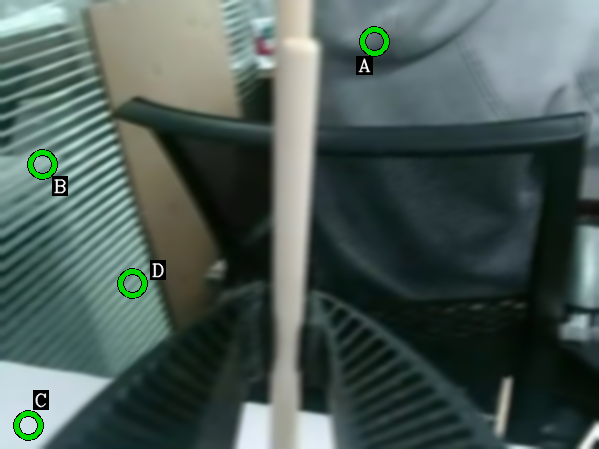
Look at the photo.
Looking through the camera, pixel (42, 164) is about 0.946 metres away.
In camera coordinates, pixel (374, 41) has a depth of 0.697 metres.
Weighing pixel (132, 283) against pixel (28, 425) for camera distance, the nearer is pixel (28, 425).
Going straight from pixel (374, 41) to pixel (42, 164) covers 0.565 metres.
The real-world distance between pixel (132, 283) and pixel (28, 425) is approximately 0.614 metres.
